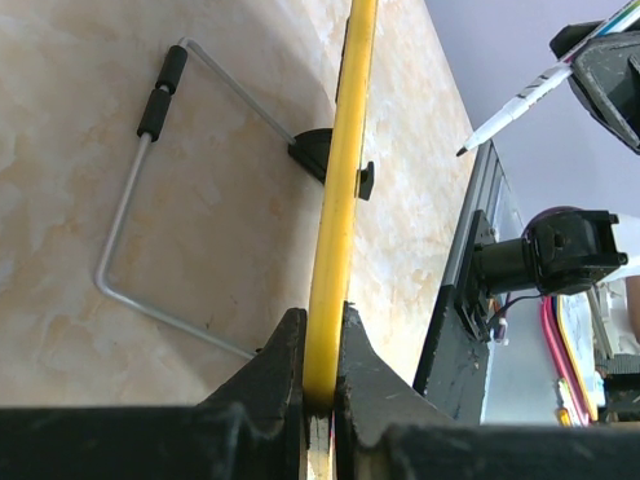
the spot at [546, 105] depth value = 780 mm
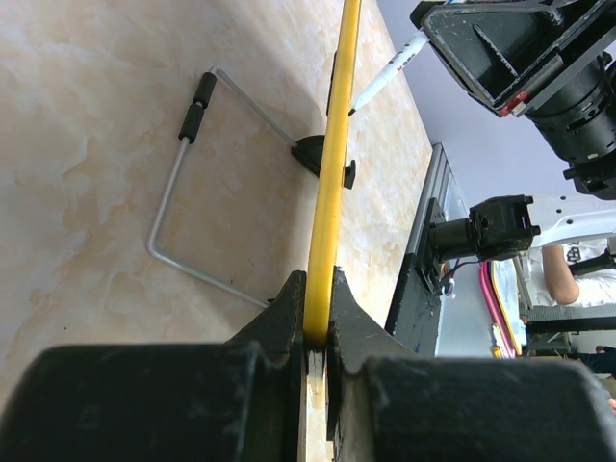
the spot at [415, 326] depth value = 489 mm
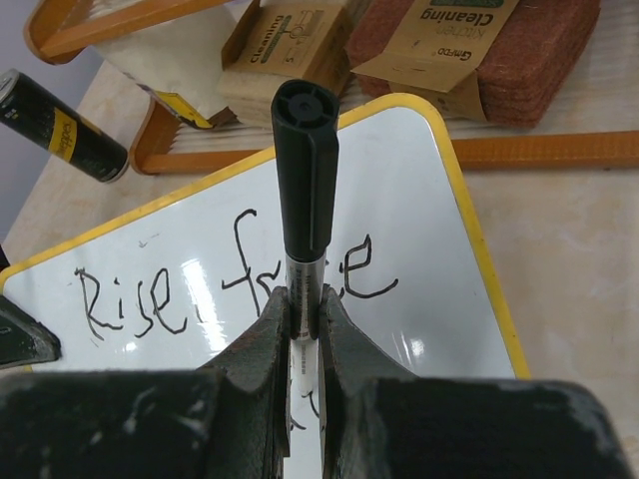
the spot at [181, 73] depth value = 356 mm
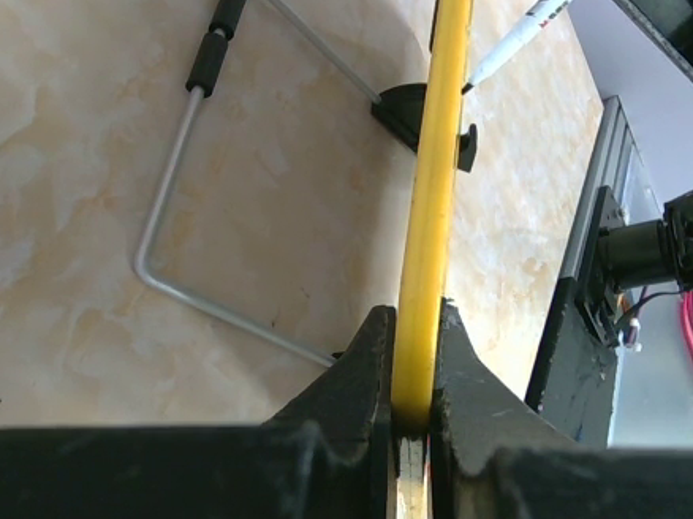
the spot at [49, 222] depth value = 190 mm
